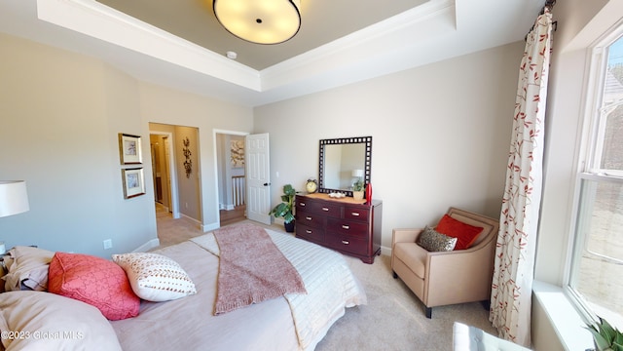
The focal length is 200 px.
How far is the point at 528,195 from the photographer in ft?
4.67

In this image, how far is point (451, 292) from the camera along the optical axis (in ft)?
6.02

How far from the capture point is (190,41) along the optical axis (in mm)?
2600

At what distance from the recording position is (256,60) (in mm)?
3061

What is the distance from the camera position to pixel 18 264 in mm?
1062

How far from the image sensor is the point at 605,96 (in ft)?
4.10

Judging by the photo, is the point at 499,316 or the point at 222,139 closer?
the point at 499,316

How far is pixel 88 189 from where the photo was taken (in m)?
2.40

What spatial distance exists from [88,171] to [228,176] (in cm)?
338

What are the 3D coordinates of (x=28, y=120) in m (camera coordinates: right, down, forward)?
(-2.79, -0.54, 2.01)

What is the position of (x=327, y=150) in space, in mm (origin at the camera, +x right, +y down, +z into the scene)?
(280, -433, 3547)

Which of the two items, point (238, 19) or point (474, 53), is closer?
point (238, 19)

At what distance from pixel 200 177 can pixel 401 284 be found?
12.3 feet

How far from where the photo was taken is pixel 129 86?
2861 millimetres

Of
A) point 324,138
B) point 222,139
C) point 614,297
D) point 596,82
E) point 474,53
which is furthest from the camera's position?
point 222,139

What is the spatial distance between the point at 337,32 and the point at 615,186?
8.42ft

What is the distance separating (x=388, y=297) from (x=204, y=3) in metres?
3.42

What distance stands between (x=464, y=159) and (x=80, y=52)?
4.53 metres

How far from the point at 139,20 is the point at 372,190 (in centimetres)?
345

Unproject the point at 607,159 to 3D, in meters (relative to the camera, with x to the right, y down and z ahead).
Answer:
(1.79, -0.10, 1.23)

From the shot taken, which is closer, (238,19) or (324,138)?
(238,19)

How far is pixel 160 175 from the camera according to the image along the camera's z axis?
5.75 m

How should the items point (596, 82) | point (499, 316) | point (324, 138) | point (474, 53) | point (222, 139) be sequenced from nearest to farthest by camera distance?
point (596, 82) < point (499, 316) < point (474, 53) < point (324, 138) < point (222, 139)
